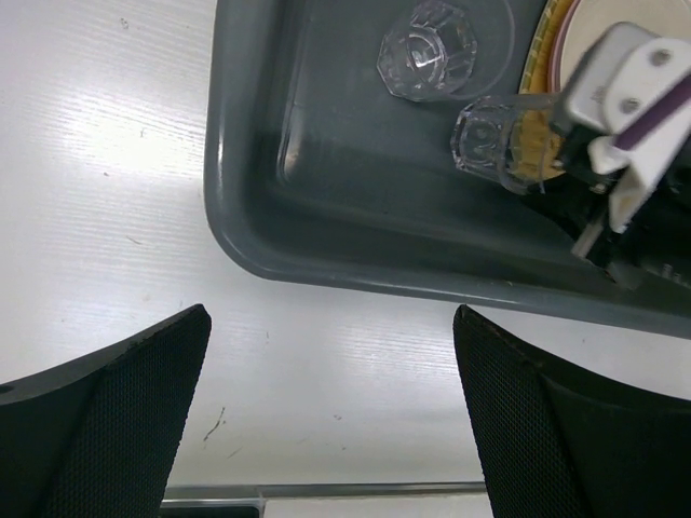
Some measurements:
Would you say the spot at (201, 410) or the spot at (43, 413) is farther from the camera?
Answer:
spot at (201, 410)
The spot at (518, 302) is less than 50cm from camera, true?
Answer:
Yes
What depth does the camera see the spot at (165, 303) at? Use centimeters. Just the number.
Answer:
37.5
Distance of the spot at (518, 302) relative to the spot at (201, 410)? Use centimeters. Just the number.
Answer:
30.6
